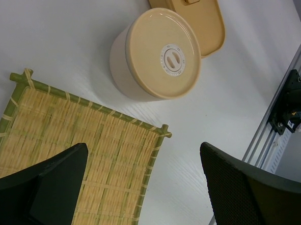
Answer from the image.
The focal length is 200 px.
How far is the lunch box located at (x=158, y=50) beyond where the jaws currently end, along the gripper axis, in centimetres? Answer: That'd be 14.8 cm.
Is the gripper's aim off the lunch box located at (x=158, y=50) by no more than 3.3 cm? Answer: yes
